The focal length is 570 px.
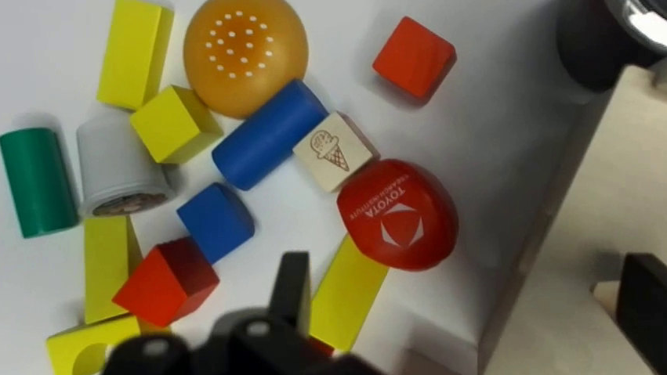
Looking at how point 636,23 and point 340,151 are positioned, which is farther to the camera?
point 340,151

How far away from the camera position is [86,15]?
341 millimetres

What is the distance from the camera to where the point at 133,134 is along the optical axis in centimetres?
30.9

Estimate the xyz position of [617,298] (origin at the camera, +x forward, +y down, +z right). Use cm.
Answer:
(15.9, 3.2, 8.0)

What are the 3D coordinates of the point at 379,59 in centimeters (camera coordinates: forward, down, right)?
(27.5, -6.1, 2.2)

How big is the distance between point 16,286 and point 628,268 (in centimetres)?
35.0

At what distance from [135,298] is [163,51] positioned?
0.448 ft

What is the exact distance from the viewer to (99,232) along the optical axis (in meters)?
0.335

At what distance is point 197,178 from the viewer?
32.9 cm

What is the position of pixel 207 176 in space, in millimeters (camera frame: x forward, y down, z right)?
(328, -6, -71)

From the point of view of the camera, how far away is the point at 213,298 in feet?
1.076

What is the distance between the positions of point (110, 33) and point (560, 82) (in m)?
0.239

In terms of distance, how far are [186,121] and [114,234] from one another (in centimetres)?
8.5

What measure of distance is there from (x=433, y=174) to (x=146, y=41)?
0.170 m

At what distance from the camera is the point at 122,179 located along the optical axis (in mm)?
298

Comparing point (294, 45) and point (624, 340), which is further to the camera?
point (294, 45)

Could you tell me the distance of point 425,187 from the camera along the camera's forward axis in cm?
25.5

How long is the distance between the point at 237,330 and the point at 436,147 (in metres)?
0.203

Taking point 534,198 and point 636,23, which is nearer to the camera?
point 636,23

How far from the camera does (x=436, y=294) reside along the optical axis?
30.0cm

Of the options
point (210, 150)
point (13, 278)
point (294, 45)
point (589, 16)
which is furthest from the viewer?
point (13, 278)

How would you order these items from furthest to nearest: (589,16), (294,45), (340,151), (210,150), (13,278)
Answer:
(13,278), (210,150), (294,45), (340,151), (589,16)

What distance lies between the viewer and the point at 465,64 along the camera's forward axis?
0.293 m
